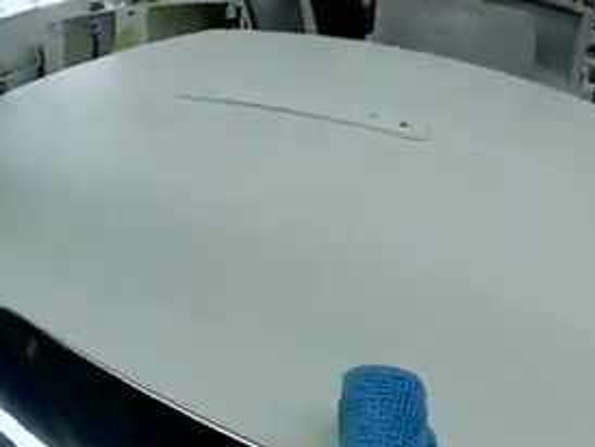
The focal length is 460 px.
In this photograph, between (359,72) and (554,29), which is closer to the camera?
(359,72)

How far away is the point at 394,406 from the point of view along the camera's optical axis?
10.5cm

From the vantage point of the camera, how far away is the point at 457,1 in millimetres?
1033

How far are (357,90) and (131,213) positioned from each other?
0.376 meters

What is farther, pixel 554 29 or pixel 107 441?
pixel 554 29

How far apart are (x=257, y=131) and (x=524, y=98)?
0.489m

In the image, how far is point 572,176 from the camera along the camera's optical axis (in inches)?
15.10

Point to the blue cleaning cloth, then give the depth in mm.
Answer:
(381, 439), 99 mm

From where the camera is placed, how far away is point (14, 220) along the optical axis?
28.8 centimetres

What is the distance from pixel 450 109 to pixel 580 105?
1.367ft

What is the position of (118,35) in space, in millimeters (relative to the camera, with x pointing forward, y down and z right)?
(3620, -1736, -1591)

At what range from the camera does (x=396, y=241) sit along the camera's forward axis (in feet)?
0.850

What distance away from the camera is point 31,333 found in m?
0.184

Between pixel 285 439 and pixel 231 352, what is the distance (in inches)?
1.91

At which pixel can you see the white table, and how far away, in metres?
(548, 289), 0.225 metres

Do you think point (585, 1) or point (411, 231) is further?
point (585, 1)

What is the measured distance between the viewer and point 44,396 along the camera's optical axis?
0.154m

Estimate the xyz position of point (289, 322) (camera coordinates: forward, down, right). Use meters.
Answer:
(0.199, 0.043, -0.004)

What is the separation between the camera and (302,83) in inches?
23.13
